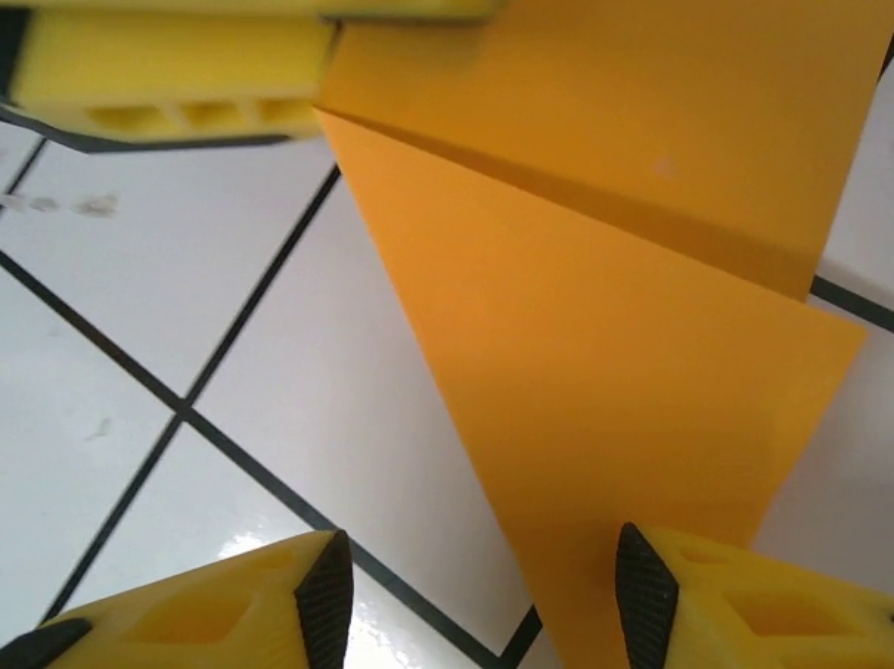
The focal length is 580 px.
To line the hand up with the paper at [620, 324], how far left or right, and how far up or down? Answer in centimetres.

right: 2.7, up: 2.5

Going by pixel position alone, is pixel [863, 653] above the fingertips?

no

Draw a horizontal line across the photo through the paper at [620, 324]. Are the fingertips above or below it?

below

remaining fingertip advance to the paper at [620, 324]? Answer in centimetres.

3.7

